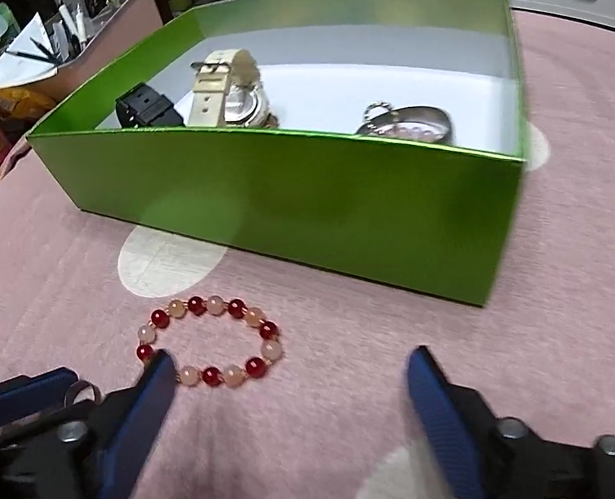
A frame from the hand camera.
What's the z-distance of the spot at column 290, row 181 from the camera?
Approximately 12.9 centimetres
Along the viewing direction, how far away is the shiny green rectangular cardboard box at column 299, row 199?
Approximately 13.6 centimetres
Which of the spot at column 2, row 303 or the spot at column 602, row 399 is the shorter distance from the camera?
The spot at column 602, row 399
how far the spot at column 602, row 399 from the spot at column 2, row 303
Approximately 34.7 centimetres
